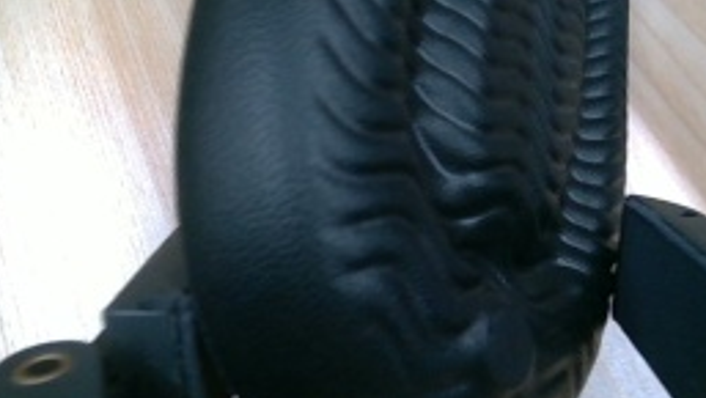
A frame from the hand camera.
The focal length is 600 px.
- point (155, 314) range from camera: 68 mm
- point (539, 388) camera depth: 75 mm
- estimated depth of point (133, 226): 148 mm
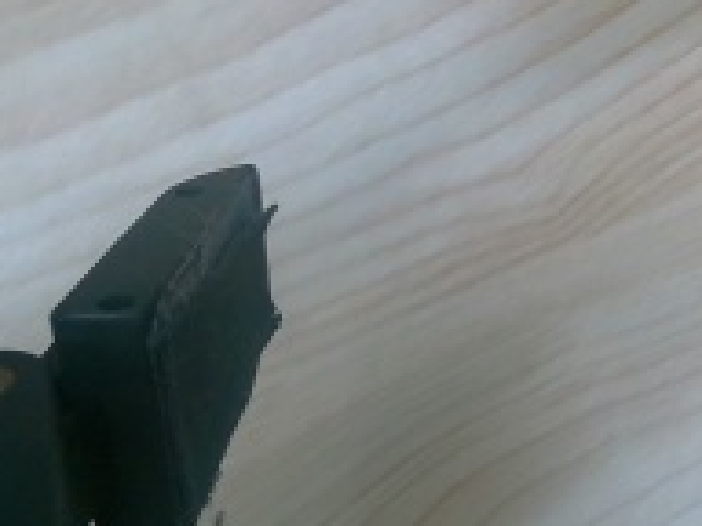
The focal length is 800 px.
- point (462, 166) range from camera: 164 mm
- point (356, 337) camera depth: 156 mm
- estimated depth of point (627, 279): 156 mm
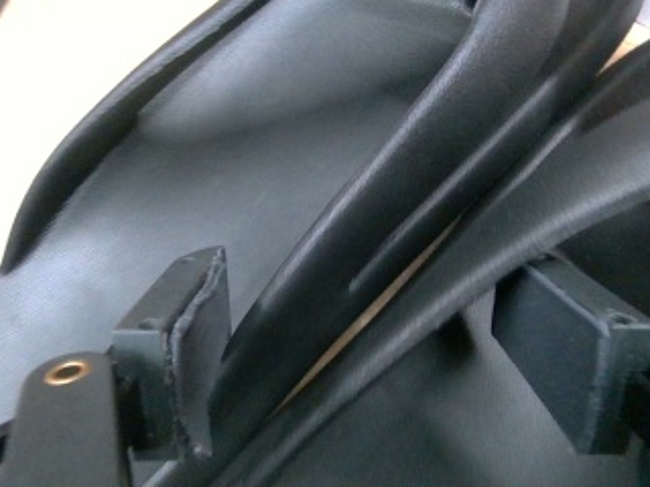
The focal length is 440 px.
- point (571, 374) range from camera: 75 mm
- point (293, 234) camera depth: 145 mm
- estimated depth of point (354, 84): 154 mm
